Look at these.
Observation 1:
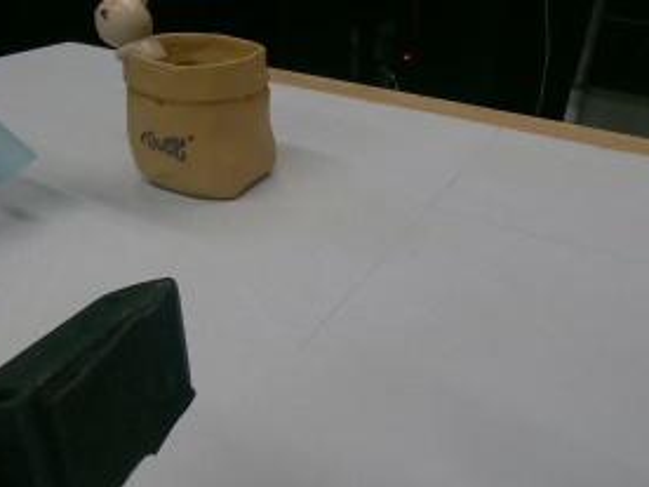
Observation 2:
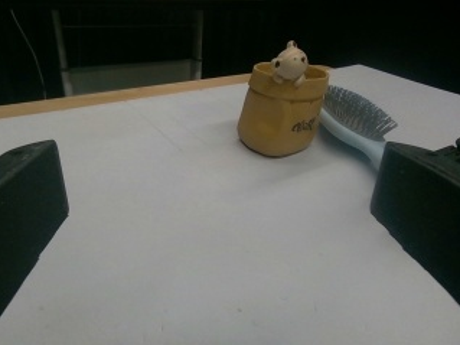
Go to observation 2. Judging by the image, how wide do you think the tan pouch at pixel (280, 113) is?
approximately 7.3 centimetres
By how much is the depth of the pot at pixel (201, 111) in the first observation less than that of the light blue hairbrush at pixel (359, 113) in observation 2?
7.2 centimetres
